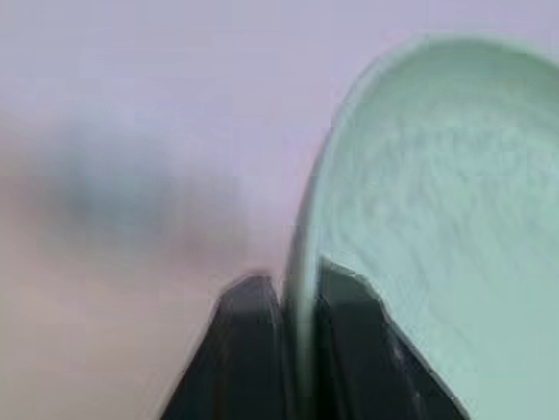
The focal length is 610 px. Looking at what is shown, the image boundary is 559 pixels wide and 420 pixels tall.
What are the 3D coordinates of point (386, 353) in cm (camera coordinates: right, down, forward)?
(1.3, 1.7, 7.1)

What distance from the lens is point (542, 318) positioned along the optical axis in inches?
6.23

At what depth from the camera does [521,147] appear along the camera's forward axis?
177 mm

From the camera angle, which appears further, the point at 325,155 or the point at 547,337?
the point at 547,337

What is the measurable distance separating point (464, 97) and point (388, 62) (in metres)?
0.04

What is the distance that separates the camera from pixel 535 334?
154mm

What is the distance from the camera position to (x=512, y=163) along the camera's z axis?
0.17m

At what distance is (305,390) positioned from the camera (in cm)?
7.4

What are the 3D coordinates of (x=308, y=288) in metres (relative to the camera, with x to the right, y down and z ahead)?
(0.004, 0.011, 0.082)

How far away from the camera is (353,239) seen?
0.13 m

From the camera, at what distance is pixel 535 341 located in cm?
15.3

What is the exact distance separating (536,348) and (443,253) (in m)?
0.04

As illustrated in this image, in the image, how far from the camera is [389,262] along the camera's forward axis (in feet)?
0.43

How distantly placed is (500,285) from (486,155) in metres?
0.04

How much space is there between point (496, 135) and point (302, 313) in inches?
4.44

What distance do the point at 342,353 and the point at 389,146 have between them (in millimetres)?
81

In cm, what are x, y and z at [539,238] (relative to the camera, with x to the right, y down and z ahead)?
(7.0, 0.8, 17.0)

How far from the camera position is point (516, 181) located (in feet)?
0.56

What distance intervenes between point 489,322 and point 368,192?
0.142 feet
